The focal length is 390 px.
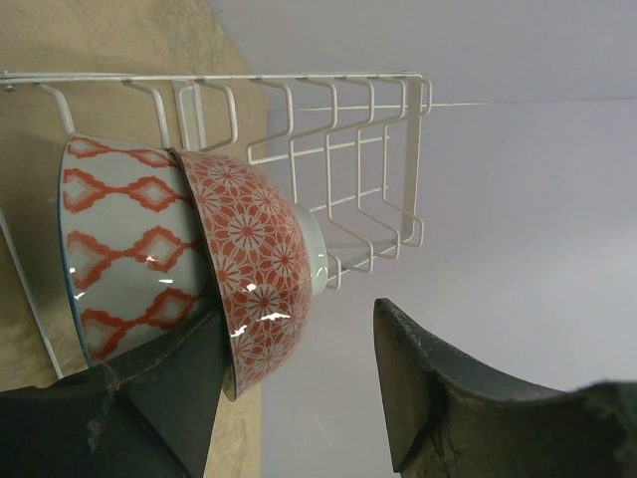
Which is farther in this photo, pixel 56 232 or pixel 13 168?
pixel 56 232

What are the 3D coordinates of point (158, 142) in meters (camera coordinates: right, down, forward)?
(-0.128, -0.077, 0.300)

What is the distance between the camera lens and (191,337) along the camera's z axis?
0.334ft

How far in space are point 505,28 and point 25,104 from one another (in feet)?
1.521

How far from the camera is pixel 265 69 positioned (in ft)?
1.741

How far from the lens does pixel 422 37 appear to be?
0.455m

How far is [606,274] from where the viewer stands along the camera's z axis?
0.600 metres

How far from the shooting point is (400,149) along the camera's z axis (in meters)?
0.640

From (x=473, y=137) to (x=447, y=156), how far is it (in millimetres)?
52

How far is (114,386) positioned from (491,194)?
642 mm

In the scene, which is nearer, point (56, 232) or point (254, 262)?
point (254, 262)

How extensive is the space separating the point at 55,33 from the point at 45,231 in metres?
0.103

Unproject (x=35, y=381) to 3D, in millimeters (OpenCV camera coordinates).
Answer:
(-141, 68, 187)

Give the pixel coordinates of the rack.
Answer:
(338, 149)

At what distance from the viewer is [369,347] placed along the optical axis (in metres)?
0.631

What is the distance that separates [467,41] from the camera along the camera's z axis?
46.1 centimetres

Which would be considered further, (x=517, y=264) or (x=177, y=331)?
(x=517, y=264)

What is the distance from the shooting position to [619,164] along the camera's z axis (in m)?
0.605
